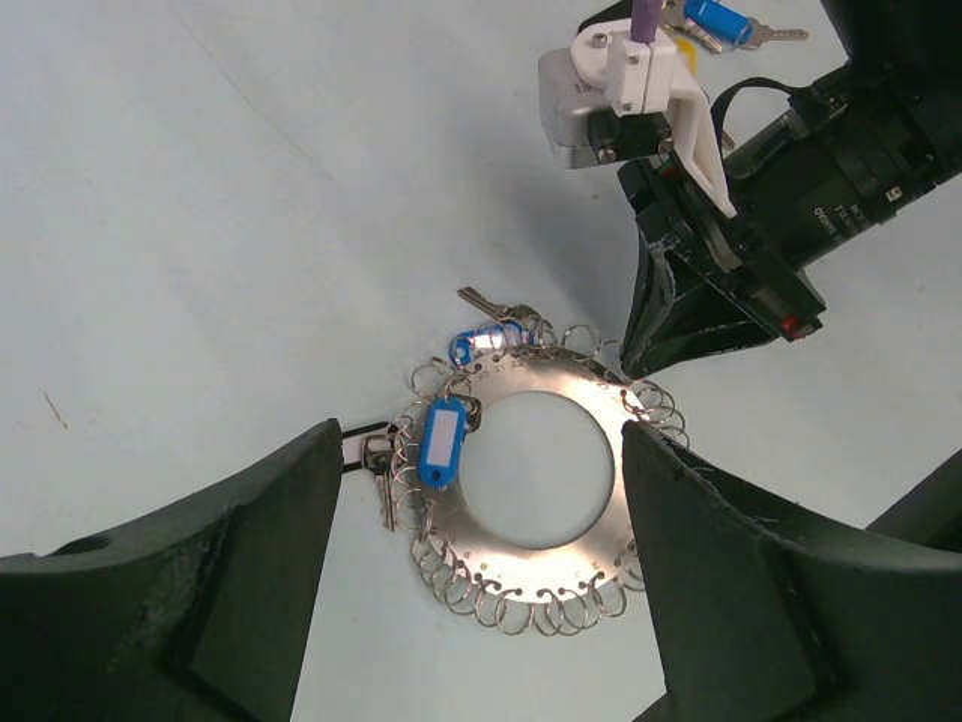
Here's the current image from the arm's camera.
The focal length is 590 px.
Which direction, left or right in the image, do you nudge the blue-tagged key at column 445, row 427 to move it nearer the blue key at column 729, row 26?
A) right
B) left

A

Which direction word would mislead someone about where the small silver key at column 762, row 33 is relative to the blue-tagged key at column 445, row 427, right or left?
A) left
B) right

A

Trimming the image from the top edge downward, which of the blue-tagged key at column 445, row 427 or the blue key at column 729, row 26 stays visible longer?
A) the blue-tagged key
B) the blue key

A

